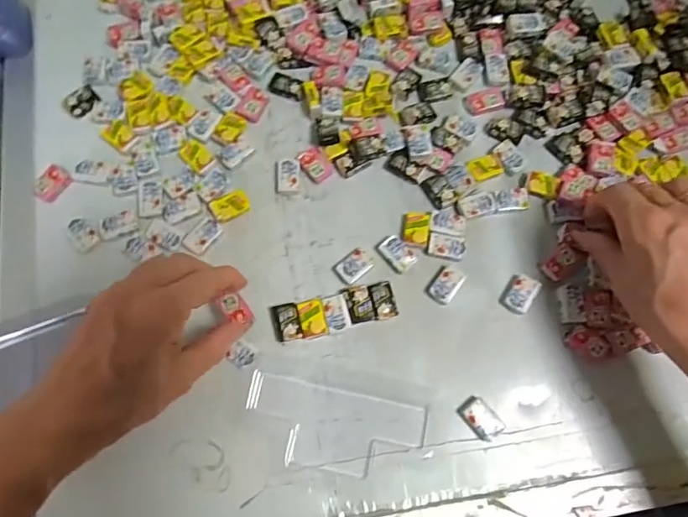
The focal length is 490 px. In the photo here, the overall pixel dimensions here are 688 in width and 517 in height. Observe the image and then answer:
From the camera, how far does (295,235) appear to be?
0.36 metres

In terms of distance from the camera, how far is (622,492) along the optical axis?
315 mm

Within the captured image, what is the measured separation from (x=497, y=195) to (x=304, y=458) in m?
0.23

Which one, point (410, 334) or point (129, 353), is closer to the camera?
point (129, 353)

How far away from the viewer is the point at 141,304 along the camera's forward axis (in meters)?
0.25

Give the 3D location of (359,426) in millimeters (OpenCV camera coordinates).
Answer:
(10, 112, 325)

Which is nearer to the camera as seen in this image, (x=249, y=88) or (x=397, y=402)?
(x=397, y=402)

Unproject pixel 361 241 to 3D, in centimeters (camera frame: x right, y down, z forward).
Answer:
(1.3, -1.3, 36.0)

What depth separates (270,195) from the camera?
0.37 meters

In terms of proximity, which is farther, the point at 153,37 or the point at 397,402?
the point at 153,37

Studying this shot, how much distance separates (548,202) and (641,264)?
0.10m

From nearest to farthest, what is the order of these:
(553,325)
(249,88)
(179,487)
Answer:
(179,487) < (553,325) < (249,88)

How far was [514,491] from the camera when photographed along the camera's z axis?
0.31 m

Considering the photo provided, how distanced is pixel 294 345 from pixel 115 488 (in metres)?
0.14

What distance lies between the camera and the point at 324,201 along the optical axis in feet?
1.22

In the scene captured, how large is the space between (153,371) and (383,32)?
313 mm

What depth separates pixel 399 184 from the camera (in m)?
0.38

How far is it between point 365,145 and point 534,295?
163mm

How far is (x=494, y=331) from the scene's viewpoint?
0.34 meters

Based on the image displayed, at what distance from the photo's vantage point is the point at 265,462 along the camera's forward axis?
1.042 feet

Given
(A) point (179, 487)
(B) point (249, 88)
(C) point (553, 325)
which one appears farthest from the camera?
(B) point (249, 88)

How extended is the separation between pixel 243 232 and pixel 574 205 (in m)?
0.24

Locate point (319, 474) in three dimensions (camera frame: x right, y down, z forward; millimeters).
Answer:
(-16, 140, 316)
